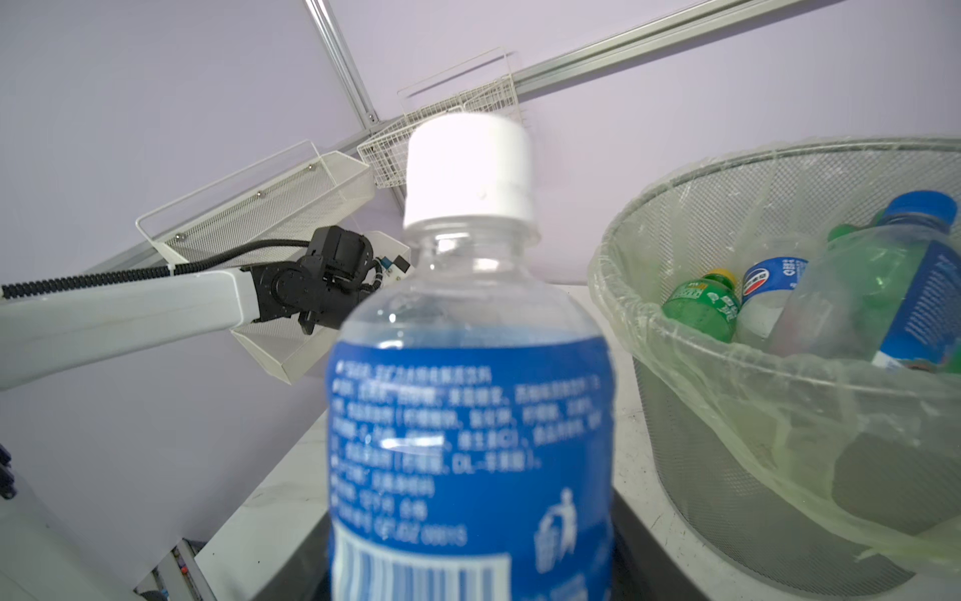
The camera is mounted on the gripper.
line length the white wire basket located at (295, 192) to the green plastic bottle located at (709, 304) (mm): 686
